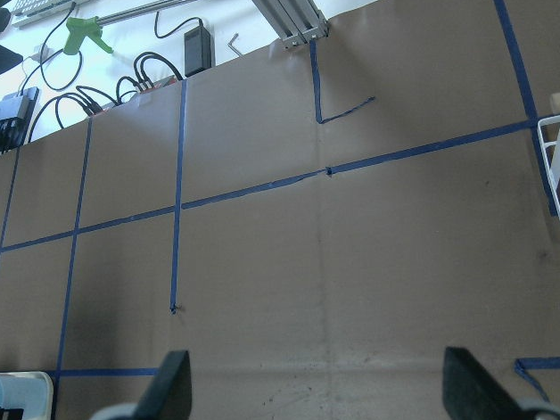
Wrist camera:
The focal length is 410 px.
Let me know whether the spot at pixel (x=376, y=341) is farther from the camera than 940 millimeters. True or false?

False.

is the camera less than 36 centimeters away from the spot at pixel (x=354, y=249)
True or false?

False.

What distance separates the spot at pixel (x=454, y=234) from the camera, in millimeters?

The camera is 443 millimeters from the spot at pixel (x=454, y=234).

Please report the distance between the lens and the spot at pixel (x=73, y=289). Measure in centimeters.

About 71.4 centimeters from the camera.

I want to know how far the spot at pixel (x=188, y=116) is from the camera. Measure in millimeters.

Estimated at 693 millimeters.

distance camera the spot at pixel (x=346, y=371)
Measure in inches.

Its depth is about 18.1 inches.

